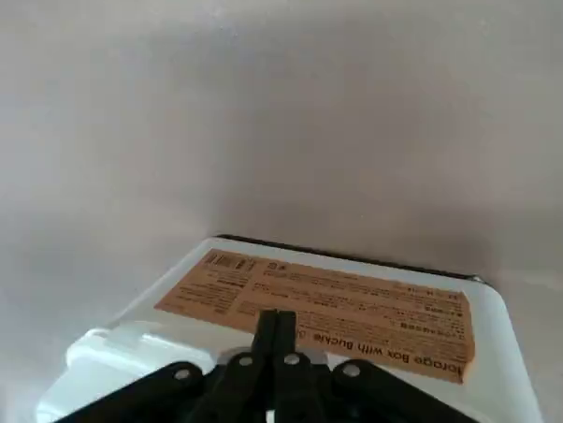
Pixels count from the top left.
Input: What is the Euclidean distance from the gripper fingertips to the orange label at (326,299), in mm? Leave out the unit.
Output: 42
